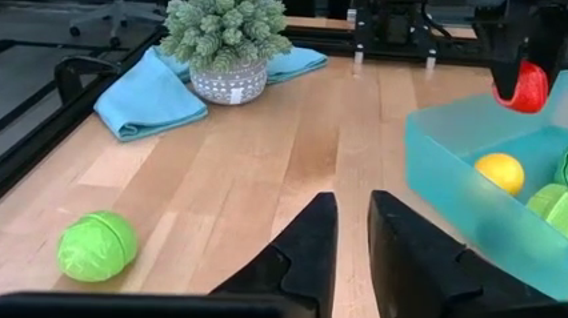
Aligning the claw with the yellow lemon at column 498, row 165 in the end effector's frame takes 6.1 inches right and 3.8 inches down.
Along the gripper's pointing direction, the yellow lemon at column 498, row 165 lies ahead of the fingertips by 9.7 inches.
